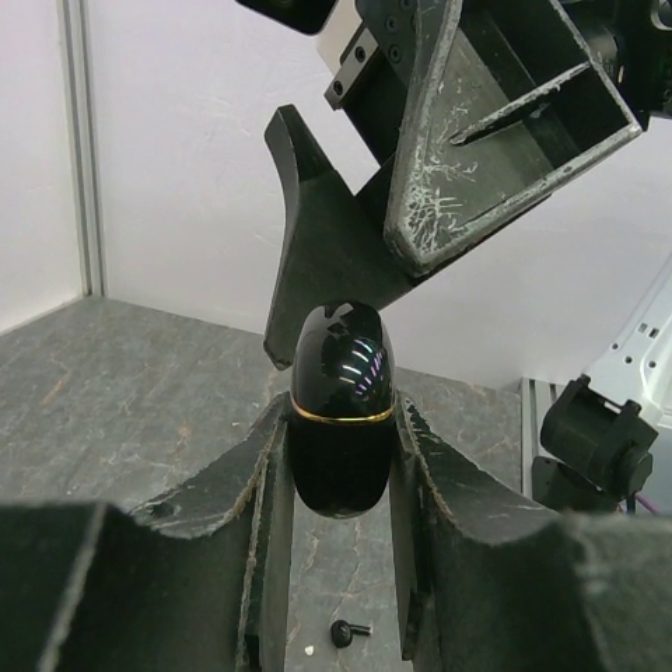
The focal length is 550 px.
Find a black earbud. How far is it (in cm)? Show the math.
Pixel: (342, 430)
Endpoints: (342, 303), (342, 517)
Apparent size = 517 − 303 = 214 px
Physical size ≈ 4.6 cm
Depth = focal length × physical size / apparent size = 550 × 4.6 / 214 = 11.8 cm
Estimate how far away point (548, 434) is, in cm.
48.5
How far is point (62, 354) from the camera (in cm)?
71.9
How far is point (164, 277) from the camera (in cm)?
90.8
